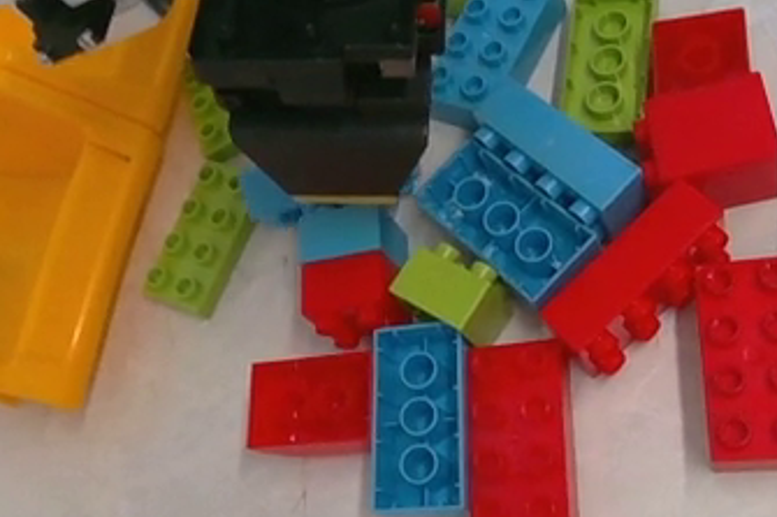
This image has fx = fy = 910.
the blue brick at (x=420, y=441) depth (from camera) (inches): 11.9
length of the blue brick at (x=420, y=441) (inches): 2.5
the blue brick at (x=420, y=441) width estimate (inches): 1.2
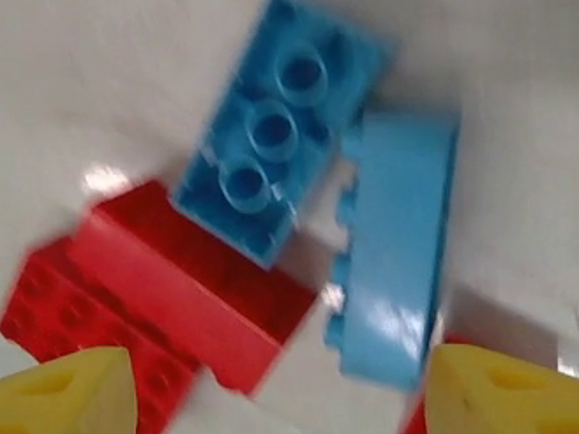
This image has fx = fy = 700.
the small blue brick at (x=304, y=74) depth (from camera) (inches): 6.7
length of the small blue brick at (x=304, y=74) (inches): 2.5
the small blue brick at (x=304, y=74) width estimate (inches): 1.2
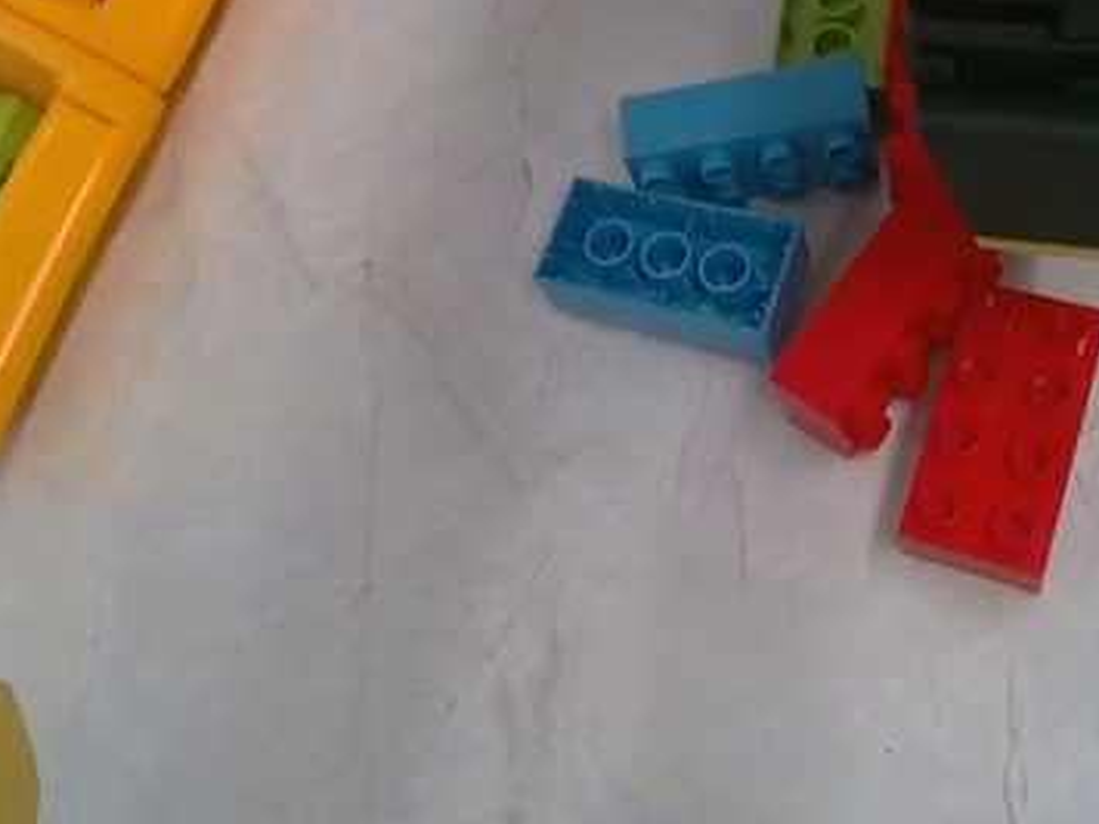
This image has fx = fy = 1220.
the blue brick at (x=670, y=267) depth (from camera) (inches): 12.5
